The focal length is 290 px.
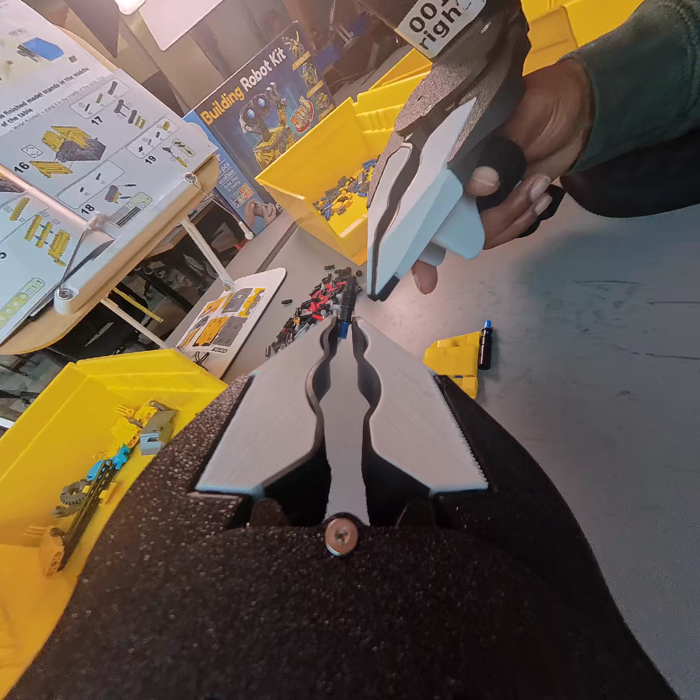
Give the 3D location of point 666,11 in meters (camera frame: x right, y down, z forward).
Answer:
(0.176, -0.188, 0.164)

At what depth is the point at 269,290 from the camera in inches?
17.54

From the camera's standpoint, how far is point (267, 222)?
659mm

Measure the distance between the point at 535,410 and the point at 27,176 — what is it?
48.5cm

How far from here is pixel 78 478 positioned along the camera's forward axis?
38.0cm

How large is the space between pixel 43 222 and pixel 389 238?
0.340 metres

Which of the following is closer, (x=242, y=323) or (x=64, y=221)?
(x=64, y=221)

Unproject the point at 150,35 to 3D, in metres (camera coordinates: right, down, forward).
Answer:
(-0.352, -0.556, 0.519)

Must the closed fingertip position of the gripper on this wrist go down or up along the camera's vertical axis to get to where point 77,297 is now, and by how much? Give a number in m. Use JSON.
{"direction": "up", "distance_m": 0.036}

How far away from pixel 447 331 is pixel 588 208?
14.8cm

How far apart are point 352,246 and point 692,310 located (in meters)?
0.263

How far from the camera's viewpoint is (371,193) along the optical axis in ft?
0.616

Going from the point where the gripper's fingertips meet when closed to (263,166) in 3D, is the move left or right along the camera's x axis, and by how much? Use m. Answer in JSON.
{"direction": "left", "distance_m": 0.178}

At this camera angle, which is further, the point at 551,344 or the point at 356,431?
the point at 356,431

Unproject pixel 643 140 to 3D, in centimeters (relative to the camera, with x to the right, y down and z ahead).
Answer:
(19.2, -13.7, 19.2)

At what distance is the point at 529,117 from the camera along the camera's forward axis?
16.5cm

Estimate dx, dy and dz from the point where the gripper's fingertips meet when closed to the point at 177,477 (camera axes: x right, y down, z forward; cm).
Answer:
(-3.9, 4.3, -8.7)

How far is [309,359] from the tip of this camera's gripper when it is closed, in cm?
5.4

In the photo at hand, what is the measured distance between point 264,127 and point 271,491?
71.1 centimetres

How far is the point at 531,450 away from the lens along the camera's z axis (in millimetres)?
160

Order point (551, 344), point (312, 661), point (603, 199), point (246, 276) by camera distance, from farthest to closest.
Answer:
1. point (246, 276)
2. point (603, 199)
3. point (551, 344)
4. point (312, 661)

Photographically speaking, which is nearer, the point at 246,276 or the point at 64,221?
the point at 64,221

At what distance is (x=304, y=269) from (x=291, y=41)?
465mm

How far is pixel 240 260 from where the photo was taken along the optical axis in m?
0.616

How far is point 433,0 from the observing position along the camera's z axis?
0.153 metres

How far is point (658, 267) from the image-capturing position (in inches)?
7.20

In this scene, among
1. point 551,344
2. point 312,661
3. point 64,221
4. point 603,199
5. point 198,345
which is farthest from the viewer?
point 198,345
